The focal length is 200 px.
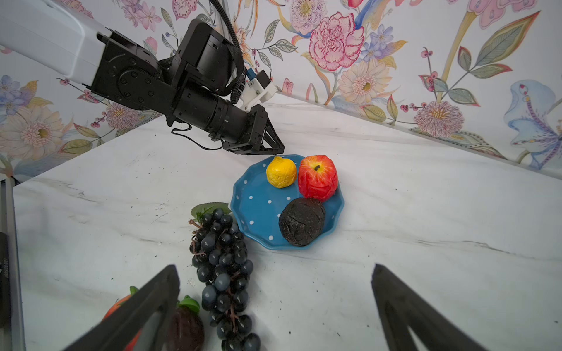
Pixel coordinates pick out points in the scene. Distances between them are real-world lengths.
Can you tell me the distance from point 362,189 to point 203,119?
0.302 metres

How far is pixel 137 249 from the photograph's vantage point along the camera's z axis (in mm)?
330

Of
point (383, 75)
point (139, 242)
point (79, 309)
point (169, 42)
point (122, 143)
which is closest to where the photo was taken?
point (79, 309)

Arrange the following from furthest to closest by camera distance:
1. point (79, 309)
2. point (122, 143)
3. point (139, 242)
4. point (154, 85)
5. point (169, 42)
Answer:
1. point (169, 42)
2. point (122, 143)
3. point (139, 242)
4. point (79, 309)
5. point (154, 85)

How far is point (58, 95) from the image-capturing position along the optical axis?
530mm

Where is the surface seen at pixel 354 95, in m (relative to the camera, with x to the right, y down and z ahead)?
(0.230, -0.195, 0.563)

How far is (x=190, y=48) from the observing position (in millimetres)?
234

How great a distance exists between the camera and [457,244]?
288 millimetres

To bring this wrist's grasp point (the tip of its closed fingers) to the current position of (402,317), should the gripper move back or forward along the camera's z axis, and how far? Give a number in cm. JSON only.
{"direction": "back", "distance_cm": 1.9}

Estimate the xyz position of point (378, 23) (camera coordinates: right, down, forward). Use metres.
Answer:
(0.237, -0.306, 0.443)

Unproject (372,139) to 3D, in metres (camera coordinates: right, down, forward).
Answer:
(0.237, -0.064, 0.473)

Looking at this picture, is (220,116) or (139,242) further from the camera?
(139,242)

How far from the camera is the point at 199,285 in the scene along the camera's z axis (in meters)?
0.281

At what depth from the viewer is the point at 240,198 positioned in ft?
1.199

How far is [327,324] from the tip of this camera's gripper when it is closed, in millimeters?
200

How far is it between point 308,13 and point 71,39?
1.757 feet

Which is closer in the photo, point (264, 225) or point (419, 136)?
point (264, 225)

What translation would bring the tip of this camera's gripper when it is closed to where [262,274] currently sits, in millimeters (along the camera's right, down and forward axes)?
(-18, 93, 189)

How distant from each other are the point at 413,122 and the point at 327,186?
13.95 inches

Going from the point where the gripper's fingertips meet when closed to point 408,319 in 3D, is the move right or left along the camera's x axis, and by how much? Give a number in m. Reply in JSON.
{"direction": "right", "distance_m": 0.048}

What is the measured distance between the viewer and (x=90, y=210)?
401 millimetres

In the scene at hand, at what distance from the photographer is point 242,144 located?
1.022 feet

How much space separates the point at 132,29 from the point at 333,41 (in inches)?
22.63

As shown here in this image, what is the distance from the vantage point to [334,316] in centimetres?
24.2

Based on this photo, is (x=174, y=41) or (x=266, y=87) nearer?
(x=266, y=87)

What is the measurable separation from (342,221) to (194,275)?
244mm

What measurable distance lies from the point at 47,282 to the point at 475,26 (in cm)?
81.9
